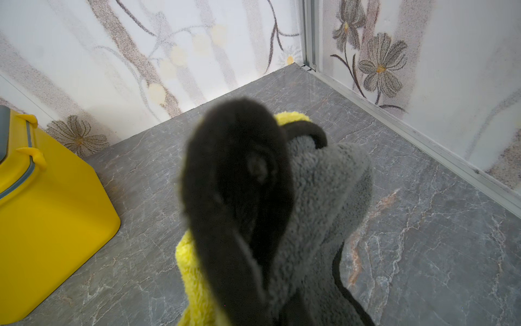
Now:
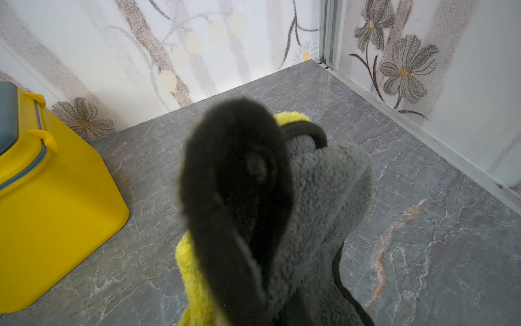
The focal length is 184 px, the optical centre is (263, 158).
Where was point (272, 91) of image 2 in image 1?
[257, 96]
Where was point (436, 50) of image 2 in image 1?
[405, 46]
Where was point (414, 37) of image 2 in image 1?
[385, 34]
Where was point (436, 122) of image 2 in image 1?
[414, 114]
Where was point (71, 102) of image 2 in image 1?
[64, 120]
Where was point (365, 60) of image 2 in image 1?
[345, 60]
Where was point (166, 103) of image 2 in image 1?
[157, 115]
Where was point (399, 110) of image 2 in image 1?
[380, 105]
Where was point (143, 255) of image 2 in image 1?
[133, 261]
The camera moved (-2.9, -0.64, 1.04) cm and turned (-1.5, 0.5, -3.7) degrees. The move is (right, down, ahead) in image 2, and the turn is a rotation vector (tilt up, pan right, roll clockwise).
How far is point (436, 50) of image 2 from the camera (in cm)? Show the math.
Same point in image 1: (405, 46)
Lens distortion: small, but non-square pixels can throw off triangulation
Depth by eye ≈ 27.7 cm
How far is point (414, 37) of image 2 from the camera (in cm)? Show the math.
Same point in image 1: (385, 34)
Lens distortion: small, but non-square pixels can throw off triangulation
Depth by eye ≈ 29.7 cm
